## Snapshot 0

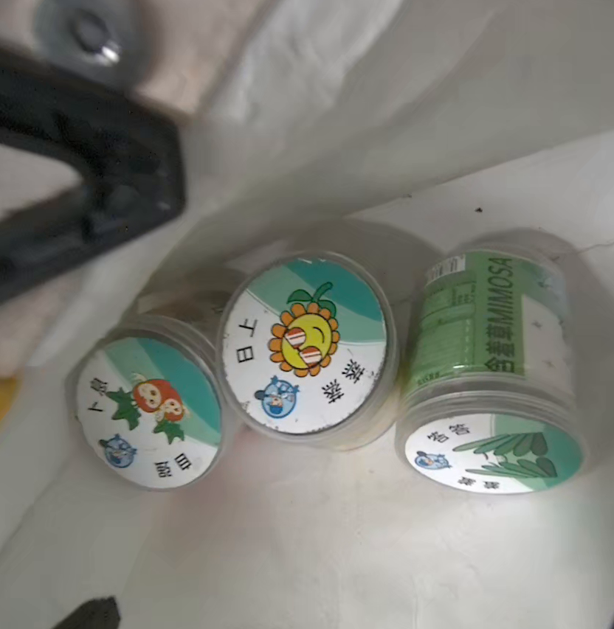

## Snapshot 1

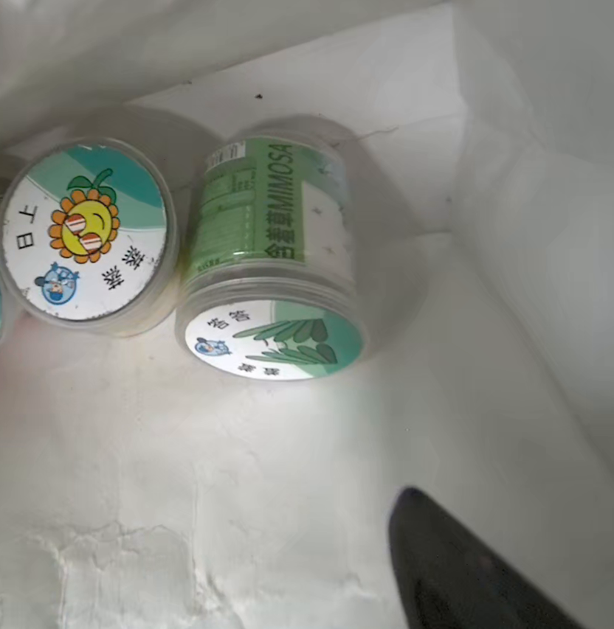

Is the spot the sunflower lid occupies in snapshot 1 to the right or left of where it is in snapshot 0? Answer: Left
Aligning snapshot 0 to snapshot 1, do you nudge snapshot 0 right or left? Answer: Left
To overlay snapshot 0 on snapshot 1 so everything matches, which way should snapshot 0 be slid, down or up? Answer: Up
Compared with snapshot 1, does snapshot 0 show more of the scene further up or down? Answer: Up
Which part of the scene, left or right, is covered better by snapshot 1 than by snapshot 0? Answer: Right
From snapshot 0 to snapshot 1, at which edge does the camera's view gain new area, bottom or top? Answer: Bottom
